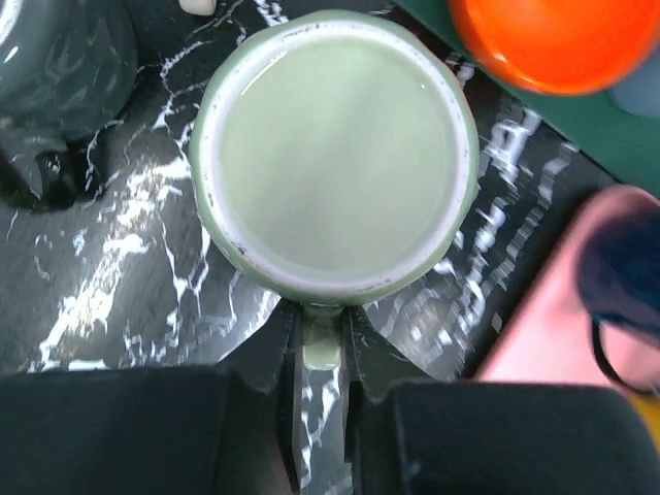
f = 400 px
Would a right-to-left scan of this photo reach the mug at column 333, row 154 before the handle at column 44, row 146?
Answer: Yes
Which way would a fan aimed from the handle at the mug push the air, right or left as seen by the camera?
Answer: Right
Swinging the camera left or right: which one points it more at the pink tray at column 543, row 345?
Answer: Right
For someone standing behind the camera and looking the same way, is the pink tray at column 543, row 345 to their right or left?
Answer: Right
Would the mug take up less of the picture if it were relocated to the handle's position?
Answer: Yes
